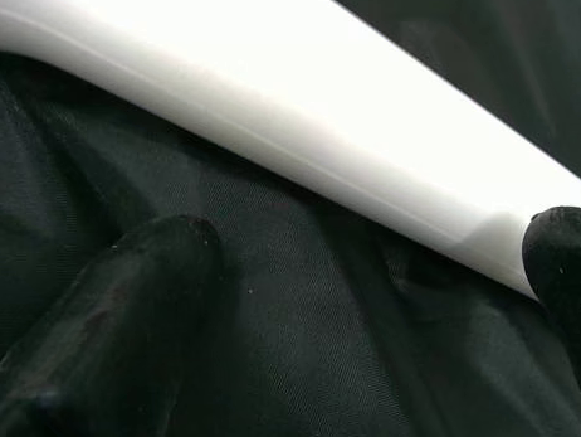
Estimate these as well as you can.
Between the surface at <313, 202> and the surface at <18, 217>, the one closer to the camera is the surface at <18, 217>.
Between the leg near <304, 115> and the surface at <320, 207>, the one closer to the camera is the leg near <304, 115>.
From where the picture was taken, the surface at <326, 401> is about 103 millimetres away.
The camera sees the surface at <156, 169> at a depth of 106 millimetres.
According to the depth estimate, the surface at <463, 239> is 110 millimetres from the camera.
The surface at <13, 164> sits 96 millimetres from the camera.
